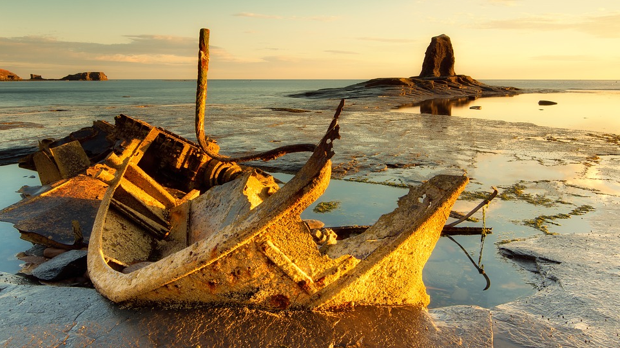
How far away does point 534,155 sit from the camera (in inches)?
497

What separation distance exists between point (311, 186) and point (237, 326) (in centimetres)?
126

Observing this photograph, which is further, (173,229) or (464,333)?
(173,229)

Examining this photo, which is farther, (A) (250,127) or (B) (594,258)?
(A) (250,127)

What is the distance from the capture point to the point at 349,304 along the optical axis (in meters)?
3.42

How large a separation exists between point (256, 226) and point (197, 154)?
5.13 metres

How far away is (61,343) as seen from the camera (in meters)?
2.86

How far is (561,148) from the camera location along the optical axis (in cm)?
1394

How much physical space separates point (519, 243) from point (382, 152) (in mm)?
7299

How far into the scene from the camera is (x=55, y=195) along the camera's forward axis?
6.09 metres

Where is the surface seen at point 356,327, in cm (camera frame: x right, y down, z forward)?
(36, 121, 323)

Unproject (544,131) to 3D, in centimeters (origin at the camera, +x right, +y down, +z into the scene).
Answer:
(1045, -193, 1862)

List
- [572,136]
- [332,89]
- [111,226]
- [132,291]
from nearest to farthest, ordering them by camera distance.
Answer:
[132,291]
[111,226]
[572,136]
[332,89]

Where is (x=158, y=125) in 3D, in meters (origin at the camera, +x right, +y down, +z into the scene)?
(-8.04, -2.57, 20.76)

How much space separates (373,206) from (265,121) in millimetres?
17155

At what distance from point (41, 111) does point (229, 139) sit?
22503 mm

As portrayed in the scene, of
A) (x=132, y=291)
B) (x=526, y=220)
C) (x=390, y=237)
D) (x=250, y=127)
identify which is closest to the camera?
(x=132, y=291)

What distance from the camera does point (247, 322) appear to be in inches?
123

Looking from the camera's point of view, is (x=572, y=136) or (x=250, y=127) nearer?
(x=572, y=136)

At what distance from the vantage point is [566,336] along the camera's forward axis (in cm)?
354

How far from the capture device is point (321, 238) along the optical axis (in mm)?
4542

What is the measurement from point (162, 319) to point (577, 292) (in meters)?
4.09

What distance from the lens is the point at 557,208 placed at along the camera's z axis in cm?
731
